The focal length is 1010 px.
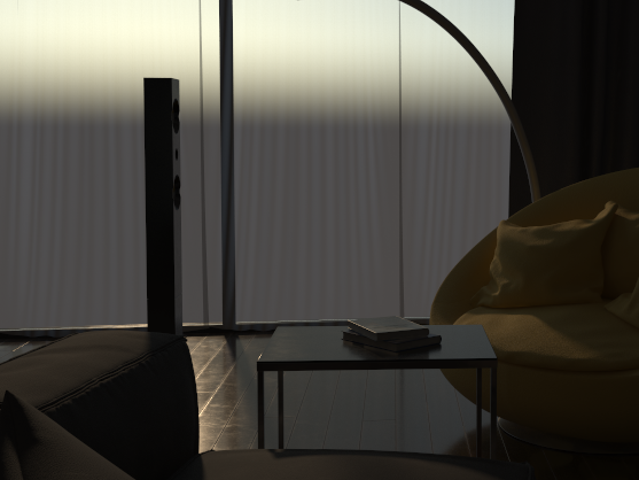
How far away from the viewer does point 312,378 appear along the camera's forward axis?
4.74 meters

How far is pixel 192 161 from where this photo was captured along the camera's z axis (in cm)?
573

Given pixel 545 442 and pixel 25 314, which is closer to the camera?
pixel 545 442

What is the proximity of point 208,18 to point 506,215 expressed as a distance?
200 centimetres

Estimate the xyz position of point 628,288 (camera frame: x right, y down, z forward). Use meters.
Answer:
(1.20, 0.19, 3.83)

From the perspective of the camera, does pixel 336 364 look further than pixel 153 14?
No

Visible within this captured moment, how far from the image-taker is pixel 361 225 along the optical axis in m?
5.80

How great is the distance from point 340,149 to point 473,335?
10.1 feet

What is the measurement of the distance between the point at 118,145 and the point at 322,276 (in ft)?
4.30

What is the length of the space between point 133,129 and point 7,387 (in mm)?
3947

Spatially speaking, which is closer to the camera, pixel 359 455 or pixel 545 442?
pixel 359 455

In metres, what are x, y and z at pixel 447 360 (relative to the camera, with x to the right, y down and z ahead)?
(0.32, 0.30, 2.54)

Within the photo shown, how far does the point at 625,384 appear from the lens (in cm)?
321

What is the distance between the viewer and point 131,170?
18.9ft

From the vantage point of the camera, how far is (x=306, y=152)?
5.78 meters

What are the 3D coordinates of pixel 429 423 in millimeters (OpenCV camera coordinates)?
(429, 714, 3956)

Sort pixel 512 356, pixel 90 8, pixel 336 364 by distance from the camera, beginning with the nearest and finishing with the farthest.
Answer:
1. pixel 336 364
2. pixel 512 356
3. pixel 90 8

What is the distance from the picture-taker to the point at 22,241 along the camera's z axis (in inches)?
226

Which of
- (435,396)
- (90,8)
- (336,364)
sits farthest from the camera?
(90,8)

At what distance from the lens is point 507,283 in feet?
13.2

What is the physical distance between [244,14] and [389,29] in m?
0.80

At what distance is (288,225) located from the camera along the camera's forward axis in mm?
5794

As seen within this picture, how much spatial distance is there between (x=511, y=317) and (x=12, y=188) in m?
3.08
